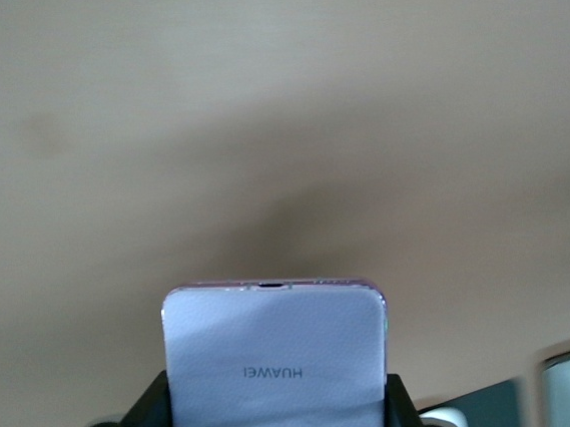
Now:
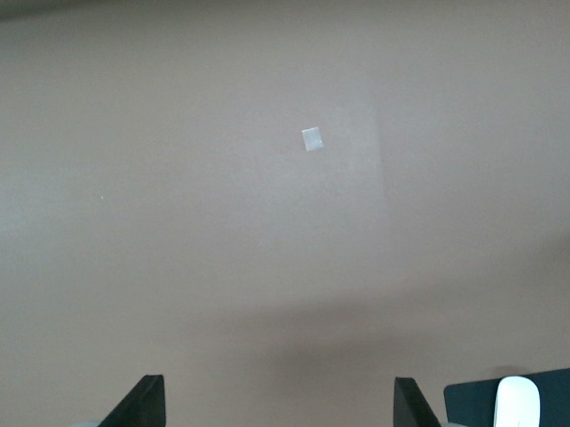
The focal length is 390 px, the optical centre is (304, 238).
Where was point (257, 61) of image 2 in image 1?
out of view
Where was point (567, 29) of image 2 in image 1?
out of view
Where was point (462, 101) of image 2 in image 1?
[321, 31]
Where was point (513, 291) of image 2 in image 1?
[430, 315]
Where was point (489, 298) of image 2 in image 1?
[398, 330]
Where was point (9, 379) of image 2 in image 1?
out of view
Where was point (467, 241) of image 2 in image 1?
[359, 264]
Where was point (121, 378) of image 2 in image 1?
out of view
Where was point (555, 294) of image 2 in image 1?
[485, 307]
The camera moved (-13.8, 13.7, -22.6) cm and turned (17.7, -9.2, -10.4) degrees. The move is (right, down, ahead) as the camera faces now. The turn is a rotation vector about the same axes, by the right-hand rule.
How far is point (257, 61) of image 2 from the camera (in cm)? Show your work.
In image 1: out of view, so can't triangulate
Estimated depth ≈ 54.5 cm
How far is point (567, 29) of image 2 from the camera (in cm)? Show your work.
In image 1: out of view, so can't triangulate
Estimated depth ≈ 51.3 cm
